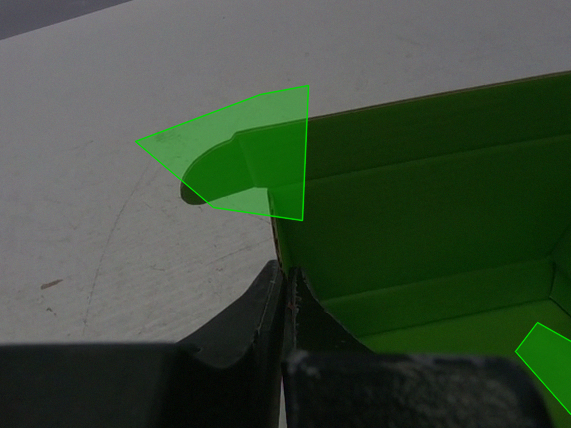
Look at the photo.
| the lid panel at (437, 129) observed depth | 4.8 in |
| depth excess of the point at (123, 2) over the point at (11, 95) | 5.1 in |
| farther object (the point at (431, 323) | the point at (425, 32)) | the point at (425, 32) |
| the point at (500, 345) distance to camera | 7.1 in |
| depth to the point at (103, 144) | 12.4 in |
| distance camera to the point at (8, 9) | 18.8 in |
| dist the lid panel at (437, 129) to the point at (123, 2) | 20.1 in |
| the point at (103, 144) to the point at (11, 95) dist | 5.4 in |
